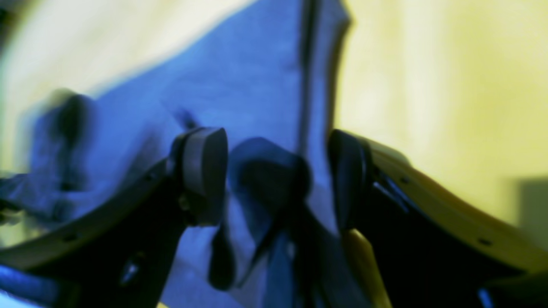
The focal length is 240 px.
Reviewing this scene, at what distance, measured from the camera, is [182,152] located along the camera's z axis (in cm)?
8.3
